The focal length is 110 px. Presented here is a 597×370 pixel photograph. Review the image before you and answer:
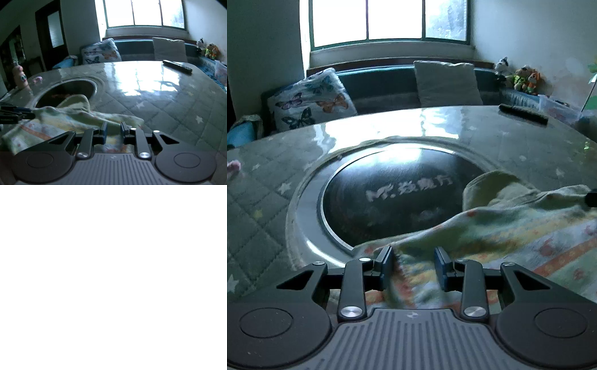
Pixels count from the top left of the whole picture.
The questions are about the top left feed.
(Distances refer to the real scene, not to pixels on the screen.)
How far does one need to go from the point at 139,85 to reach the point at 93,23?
198.4 cm

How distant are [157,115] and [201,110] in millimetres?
123

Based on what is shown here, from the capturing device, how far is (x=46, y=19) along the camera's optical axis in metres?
1.75

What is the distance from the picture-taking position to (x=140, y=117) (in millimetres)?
207

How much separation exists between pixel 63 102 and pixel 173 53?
179.7 cm

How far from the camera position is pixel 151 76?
37.0 centimetres

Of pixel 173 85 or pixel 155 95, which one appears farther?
pixel 173 85

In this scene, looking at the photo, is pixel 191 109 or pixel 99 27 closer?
pixel 191 109

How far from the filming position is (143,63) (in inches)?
19.95

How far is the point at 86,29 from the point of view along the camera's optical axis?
67.31 inches

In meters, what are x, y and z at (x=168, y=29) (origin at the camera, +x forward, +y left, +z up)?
(1.886, -1.326, 1.672)

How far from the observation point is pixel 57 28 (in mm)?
2005

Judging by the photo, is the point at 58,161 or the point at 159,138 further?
the point at 159,138

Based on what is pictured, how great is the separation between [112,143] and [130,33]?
259.9cm

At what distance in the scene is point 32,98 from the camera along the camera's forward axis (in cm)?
34.8

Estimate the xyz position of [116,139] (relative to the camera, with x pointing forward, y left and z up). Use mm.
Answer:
(157, -5, -64)

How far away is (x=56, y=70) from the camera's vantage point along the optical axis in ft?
2.05
